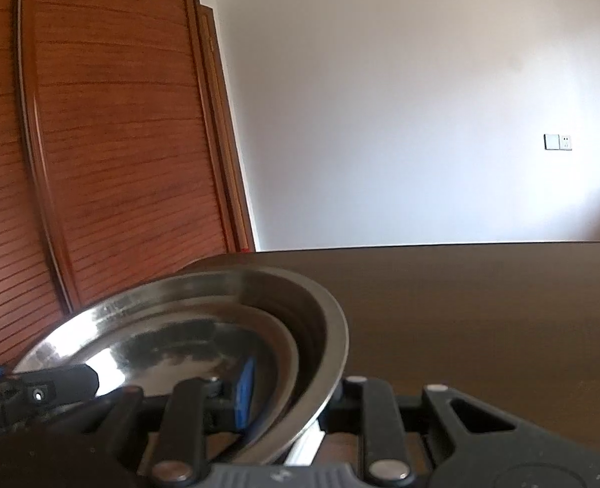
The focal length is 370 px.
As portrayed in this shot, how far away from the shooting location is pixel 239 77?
86.27 inches

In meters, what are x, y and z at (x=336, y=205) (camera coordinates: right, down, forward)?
(0.212, -0.227, 2.162)

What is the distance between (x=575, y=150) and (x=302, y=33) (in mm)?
1634

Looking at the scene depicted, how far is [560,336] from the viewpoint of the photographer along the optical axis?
0.652 feet

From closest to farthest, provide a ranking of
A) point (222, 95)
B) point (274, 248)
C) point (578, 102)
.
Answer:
point (578, 102)
point (222, 95)
point (274, 248)

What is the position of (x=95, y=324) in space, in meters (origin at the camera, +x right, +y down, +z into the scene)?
(-0.107, 0.040, 0.168)

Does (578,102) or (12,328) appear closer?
(12,328)

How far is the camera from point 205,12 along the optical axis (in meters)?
1.989

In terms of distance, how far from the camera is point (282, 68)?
2.056 m

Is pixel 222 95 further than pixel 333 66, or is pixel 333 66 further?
pixel 222 95

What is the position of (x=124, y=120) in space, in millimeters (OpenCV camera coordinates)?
(-508, -373, 957)

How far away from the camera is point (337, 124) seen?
6.606ft

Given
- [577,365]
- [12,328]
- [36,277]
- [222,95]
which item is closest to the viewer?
[577,365]

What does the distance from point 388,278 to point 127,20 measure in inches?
44.87

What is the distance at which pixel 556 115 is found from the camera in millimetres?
1455

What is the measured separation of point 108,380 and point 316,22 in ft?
7.232

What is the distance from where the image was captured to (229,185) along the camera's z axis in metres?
1.382

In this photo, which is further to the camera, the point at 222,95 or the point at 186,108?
the point at 222,95

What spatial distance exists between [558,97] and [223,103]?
191.6cm

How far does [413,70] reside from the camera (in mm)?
1739

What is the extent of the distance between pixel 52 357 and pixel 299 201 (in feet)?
7.012

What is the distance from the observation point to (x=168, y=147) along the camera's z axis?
112.5 centimetres

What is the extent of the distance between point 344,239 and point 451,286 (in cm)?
189.9
